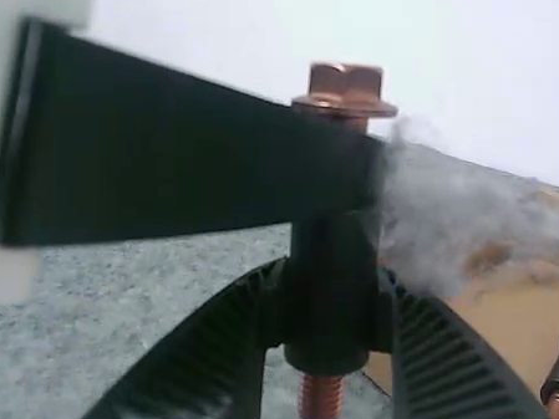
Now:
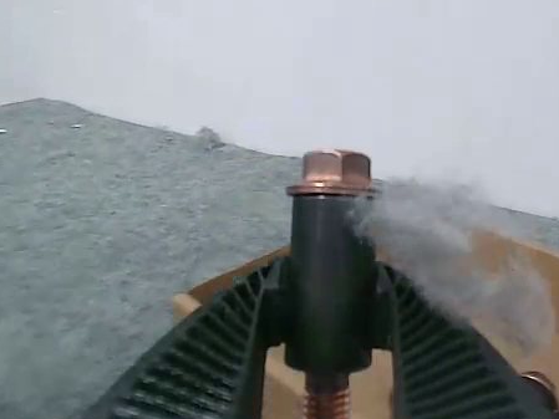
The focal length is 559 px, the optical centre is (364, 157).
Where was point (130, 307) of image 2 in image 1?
hidden
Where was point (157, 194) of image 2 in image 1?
hidden
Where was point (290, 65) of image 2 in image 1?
[415, 50]
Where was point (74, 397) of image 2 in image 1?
hidden
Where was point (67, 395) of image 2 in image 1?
hidden
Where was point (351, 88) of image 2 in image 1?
[476, 75]
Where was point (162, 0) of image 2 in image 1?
out of view
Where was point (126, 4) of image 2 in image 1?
out of view
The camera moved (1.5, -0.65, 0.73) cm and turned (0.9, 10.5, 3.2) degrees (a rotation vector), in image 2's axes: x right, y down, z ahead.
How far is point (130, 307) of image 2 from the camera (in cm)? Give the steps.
Same point in image 1: hidden, so can't triangulate
Depth: about 30.7 cm
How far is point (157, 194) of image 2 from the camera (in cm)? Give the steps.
Same point in image 1: hidden, so can't triangulate
Depth: about 45.3 cm
